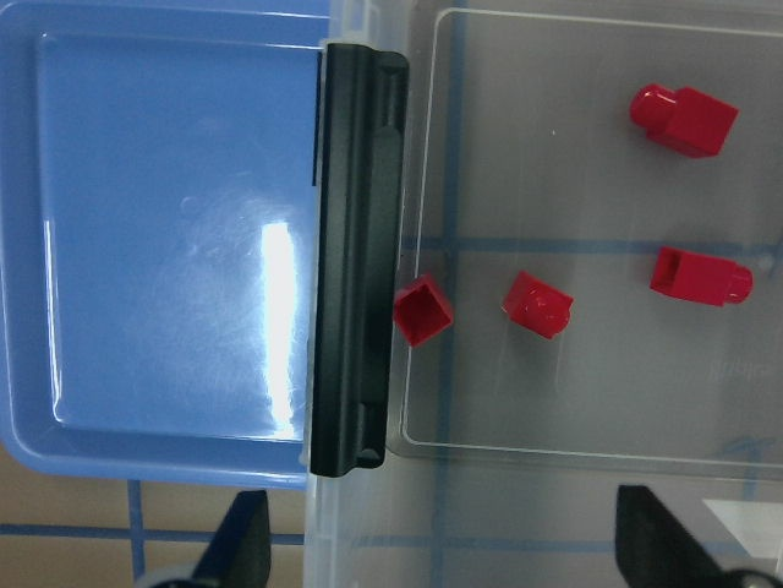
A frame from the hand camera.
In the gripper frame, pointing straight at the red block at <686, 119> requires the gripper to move up.
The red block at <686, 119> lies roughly 30.4 cm from the fingertips.
